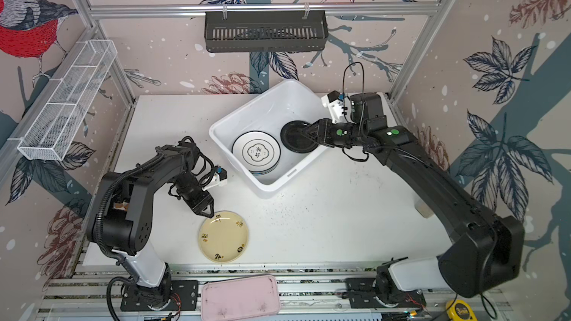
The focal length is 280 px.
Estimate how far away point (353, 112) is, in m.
0.647
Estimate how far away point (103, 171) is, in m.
1.062
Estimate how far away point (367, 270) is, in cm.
80.9
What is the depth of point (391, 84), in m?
1.218
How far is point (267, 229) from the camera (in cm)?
86.6
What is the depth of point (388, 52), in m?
1.097
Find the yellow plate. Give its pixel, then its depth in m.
(223, 237), 0.852 m
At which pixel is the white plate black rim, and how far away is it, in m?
(258, 151), 1.025 m
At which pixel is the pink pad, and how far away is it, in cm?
(229, 298), 71.6 cm
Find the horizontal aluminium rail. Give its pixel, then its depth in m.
(271, 8), 0.964 m
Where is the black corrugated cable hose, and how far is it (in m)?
(101, 201), 0.441 m
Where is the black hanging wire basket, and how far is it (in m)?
(224, 32), 0.956 m
